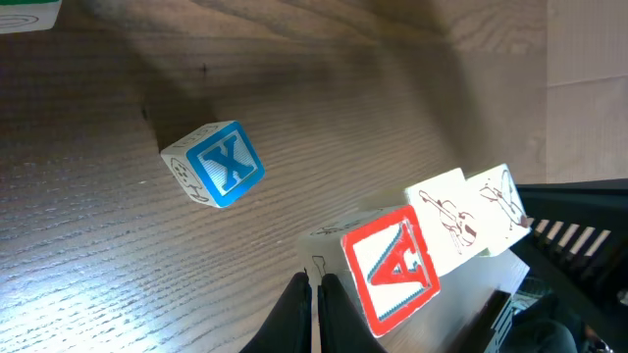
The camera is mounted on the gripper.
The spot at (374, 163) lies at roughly 270 millimeters from the camera.
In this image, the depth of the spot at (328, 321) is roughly 67 millimeters.
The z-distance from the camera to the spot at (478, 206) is 127 millimeters.
